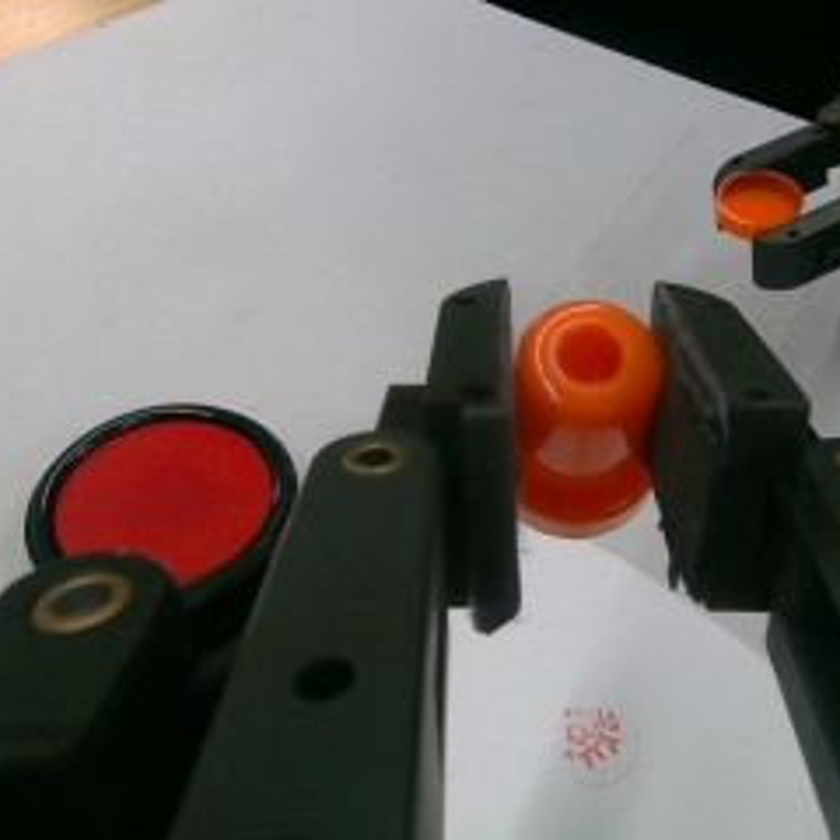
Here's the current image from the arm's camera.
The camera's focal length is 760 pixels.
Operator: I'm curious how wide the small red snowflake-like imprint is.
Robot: 1.9cm, roughly.
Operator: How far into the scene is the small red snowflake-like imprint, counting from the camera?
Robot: Close to 19.4cm.
